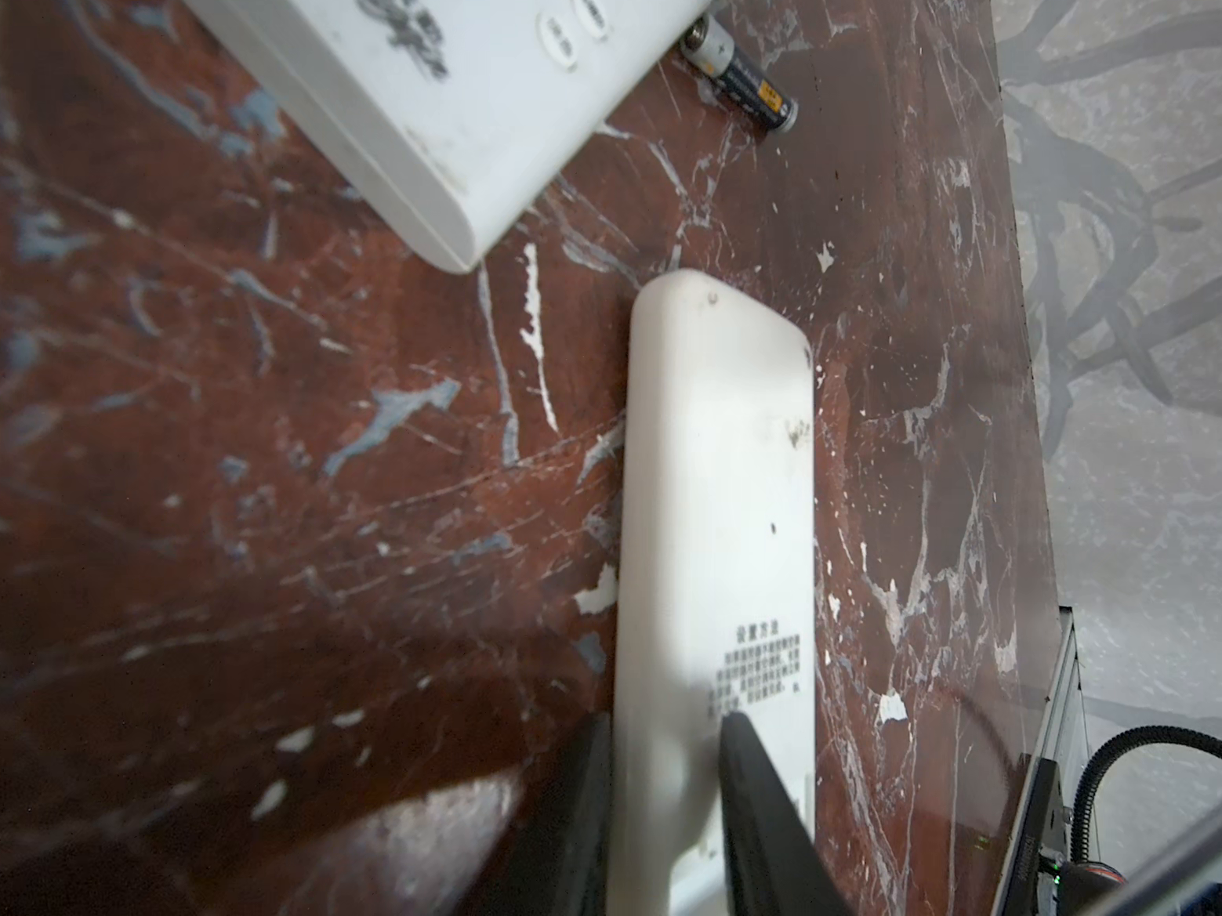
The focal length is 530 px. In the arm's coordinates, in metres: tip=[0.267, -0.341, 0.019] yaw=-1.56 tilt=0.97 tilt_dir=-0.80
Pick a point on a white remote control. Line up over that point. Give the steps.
White remote control: pixel (714, 498)
Where the gripper would land: (658, 748)
Gap right in the picture ≈ 0.007 m
Gap up in the picture ≈ 0.042 m
Picture right, in the arm's axes = (cos(yaw), sin(yaw)) = (cos(-1.56), sin(-1.56)) = (0.011, -1.000)
Picture up, in the arm's axes = (-sin(yaw), cos(yaw)) = (1.000, 0.011)
Move = gap right × picture right + gap up × picture up = 0.007 × (0.011, -1.000) + 0.042 × (1.000, 0.011) = (0.042, -0.007) m
Target = tip + move = (0.267, -0.341) + (0.042, -0.007) = (0.309, -0.348) m
Length of the move = √(0.042² + (-0.007)²) = 0.043 m
Lined up already (within 0.02 m)? 0.043 ≥ 0.02, so no
